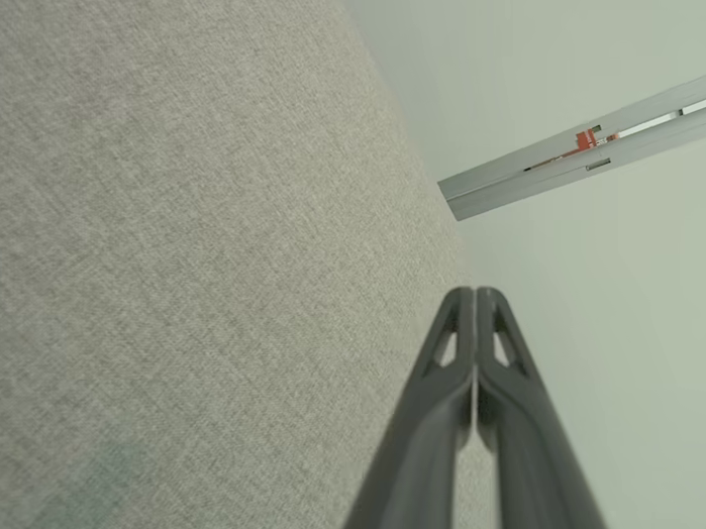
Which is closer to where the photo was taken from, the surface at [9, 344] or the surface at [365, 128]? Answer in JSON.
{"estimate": "surface at [9, 344]"}
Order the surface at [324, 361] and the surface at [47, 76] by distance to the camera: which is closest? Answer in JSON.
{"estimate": "surface at [47, 76]"}
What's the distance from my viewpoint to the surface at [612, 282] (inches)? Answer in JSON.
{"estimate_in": 28.5}
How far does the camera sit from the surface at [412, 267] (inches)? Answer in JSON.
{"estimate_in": 12.6}
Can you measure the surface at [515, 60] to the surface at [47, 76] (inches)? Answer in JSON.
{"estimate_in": 23.1}
